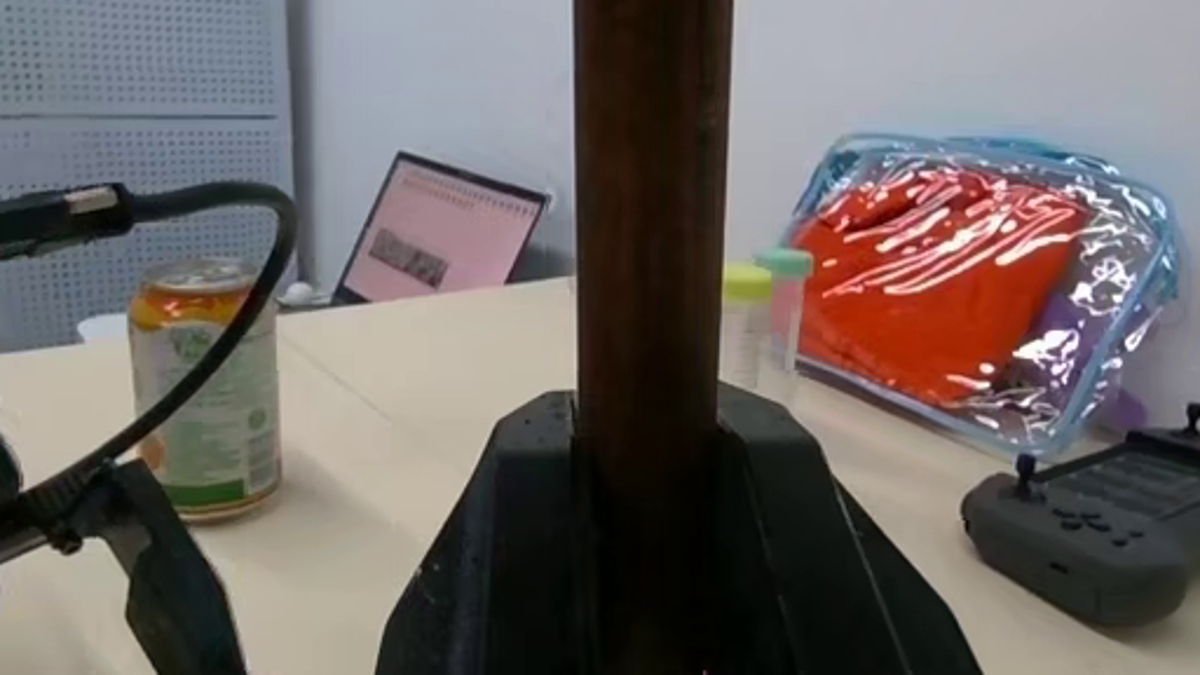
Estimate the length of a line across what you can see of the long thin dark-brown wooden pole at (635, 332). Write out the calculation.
Physical span ≈ 1.2 cm
Opposite edges: (577, 332), (718, 332)
Apparent span = 718 - 577 = 141 px
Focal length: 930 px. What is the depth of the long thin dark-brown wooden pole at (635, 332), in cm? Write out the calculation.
Distance from the camera = focal length · physical span / apparent span = 930 · 1.2 / 141 = 7.9 cm
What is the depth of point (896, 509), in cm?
47.9
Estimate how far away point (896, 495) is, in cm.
49.3
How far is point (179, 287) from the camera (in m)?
0.39
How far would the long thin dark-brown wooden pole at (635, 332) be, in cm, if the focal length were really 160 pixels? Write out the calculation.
Distance from the camera = focal length · physical span / apparent span = 160 · 1.2 / 141 = 1.4 cm
